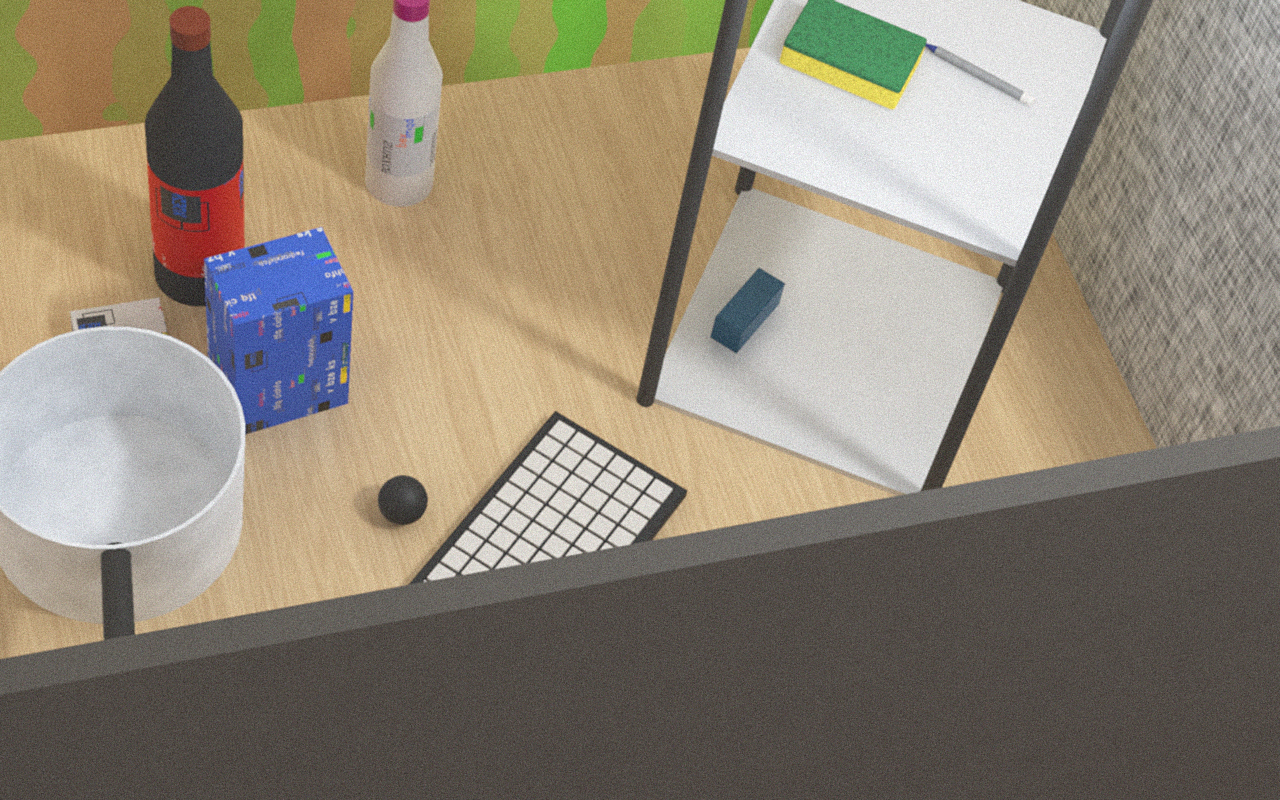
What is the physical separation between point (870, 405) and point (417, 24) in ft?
1.62

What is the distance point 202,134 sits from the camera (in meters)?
1.78

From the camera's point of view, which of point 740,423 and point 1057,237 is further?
point 1057,237

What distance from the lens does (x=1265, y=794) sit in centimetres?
182.2

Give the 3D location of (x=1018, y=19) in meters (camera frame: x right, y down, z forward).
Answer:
(0.295, -0.297, 1.804)

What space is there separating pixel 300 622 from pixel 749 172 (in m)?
0.97

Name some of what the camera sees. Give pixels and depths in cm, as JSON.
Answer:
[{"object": "pen", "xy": [981, 74], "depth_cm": 175.4}, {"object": "block", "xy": [747, 310], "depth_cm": 196.6}]

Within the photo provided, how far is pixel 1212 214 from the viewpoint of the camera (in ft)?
6.03

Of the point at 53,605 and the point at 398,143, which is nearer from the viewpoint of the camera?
the point at 53,605

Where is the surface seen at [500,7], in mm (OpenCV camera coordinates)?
(-143, -403, 2373)

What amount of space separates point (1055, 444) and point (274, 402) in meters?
0.66

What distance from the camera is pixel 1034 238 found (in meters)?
1.63

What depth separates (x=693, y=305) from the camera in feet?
6.57

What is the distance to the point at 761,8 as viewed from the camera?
8.167ft

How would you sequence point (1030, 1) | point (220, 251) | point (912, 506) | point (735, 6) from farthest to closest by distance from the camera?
point (1030, 1)
point (220, 251)
point (735, 6)
point (912, 506)

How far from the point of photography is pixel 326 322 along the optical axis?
1.80 meters

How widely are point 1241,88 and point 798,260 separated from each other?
440mm

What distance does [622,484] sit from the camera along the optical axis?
1877 mm
